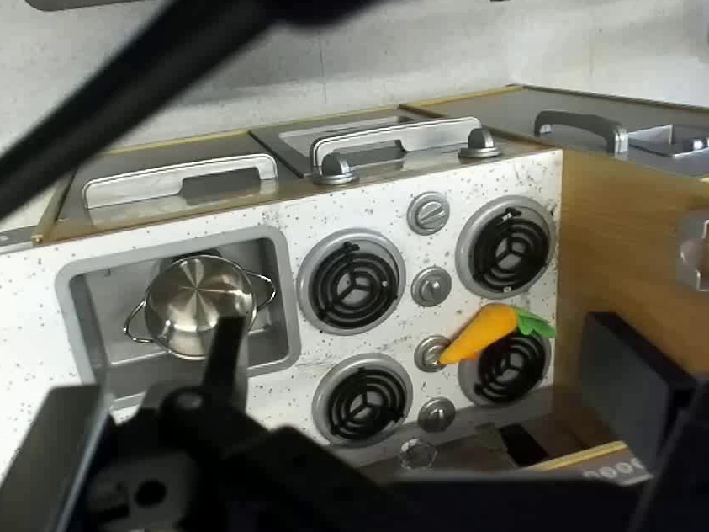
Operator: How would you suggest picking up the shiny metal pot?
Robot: Grip it by one of its thin wire side handles or its rim, and lift it straight up while keeping it level.
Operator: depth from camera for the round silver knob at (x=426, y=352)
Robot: 825 millimeters
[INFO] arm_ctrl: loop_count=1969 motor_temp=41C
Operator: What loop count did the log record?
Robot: 1969
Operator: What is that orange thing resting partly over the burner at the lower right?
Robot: a toy carrot
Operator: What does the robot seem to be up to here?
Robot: It seems to be getting ready to move items around in a toy kitchen.
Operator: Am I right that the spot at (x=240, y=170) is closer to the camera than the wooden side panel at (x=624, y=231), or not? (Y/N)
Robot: N
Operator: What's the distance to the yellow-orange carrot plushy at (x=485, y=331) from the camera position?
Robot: 816 millimeters
